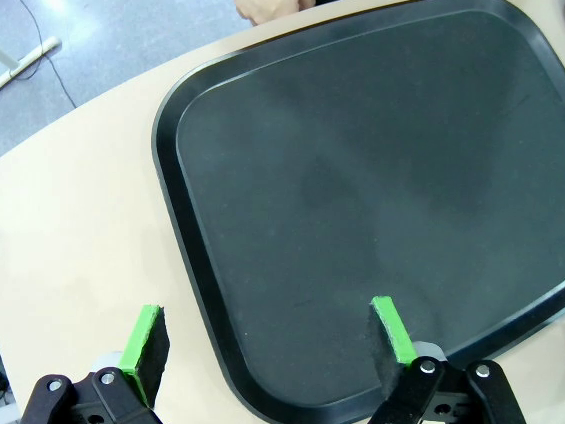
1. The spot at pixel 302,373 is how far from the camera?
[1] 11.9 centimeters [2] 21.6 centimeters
2
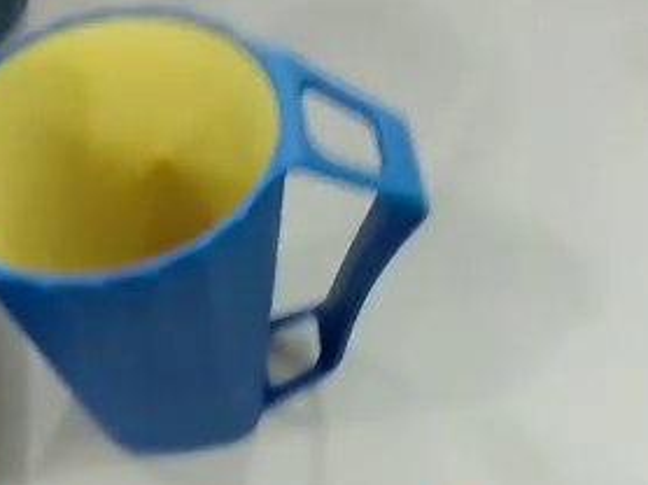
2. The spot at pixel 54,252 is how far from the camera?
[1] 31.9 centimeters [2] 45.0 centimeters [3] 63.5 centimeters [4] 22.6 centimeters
4
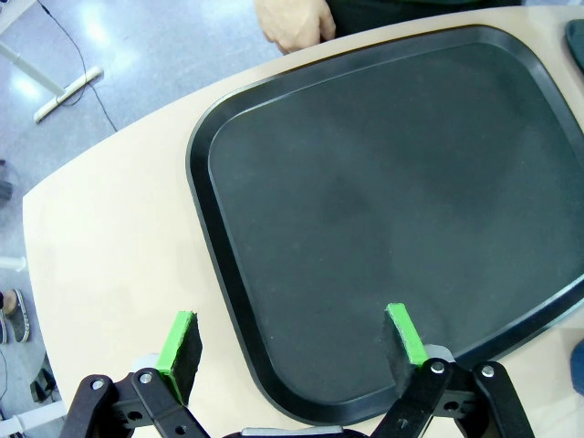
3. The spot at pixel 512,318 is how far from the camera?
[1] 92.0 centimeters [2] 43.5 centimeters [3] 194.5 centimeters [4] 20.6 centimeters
4
